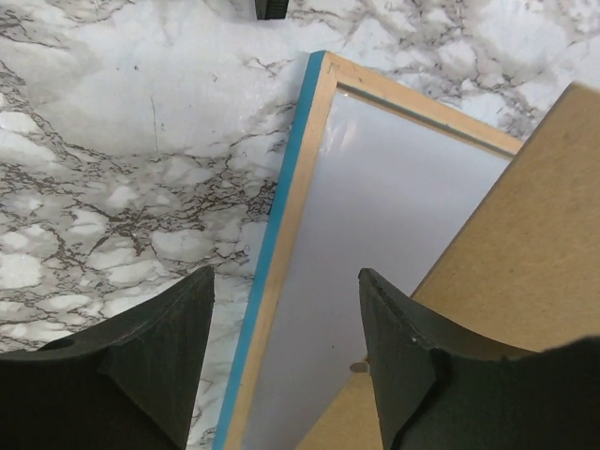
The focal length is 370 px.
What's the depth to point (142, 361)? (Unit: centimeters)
Maybe 8.3 centimeters.
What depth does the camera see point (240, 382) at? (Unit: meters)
It's roughly 0.280 meters from the lens.
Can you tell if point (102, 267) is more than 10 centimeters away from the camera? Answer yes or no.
Yes
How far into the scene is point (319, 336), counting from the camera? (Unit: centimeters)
It's roughly 32.3 centimeters from the lens.
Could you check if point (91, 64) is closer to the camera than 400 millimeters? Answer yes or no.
Yes
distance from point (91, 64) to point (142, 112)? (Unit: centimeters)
They're about 3.3 centimeters apart.
